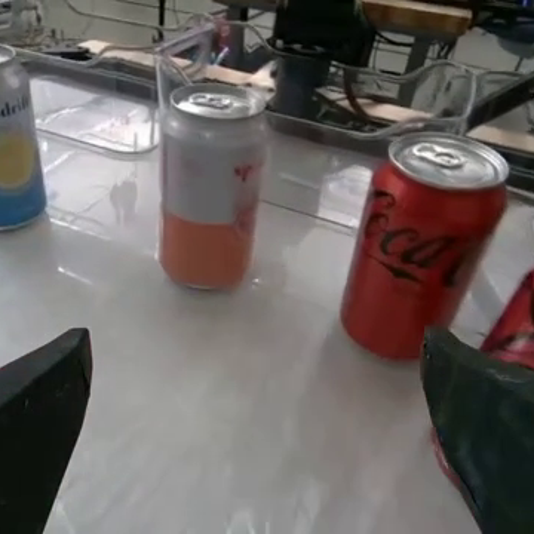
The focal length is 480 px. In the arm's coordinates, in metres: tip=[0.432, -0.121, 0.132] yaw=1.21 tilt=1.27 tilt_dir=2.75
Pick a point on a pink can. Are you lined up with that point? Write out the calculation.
Pink can: at (211, 187)
Where the gripper would land if lowered straight down: below the image
Gap right in the image: about -0.008 m
Gap up in the image: about 0.181 m
Image right, in the arm's axes = (cos(yaw), sin(yaw)) = (cos(1.21), sin(1.21)) = (0.353, 0.936)
Image up, in the arm's axes = (-sin(yaw), cos(yaw)) = (-0.936, 0.353)
Move = gap right * image right + gap up * image up = -0.008 * (0.353, 0.936) + 0.181 * (-0.936, 0.353) = (-0.172, 0.056) m
Goal = tip + move = (0.432, -0.121) + (-0.172, 0.056) = (0.260, -0.065) m
Distance to move = sqrt((-0.172)^2 + 0.056^2) = 0.181 m
Lined up (within 0.02 m)? 0.181 >= 0.02, so no
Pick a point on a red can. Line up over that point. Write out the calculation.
Red can: at (422, 244)
Where the gripper would land if lowered straight down: below the image
Gap right in the image: about 0.094 m
Gap up in the image: about 0.119 m
Image right, in the arm's axes = (cos(yaw), sin(yaw)) = (cos(1.21), sin(1.21)) = (0.353, 0.936)
Image up, in the arm's axes = (-sin(yaw), cos(yaw)) = (-0.936, 0.353)
Move = gap right * image right + gap up * image up = 0.094 * (0.353, 0.936) + 0.119 * (-0.936, 0.353) = (-0.078, 0.130) m
Goal = tip + move = (0.432, -0.121) + (-0.078, 0.130) = (0.354, 0.009) m
Distance to move = sqrt((-0.078)^2 + 0.130^2) = 0.152 m
Already lined up (within 0.02 m)? 0.152 >= 0.02, so no
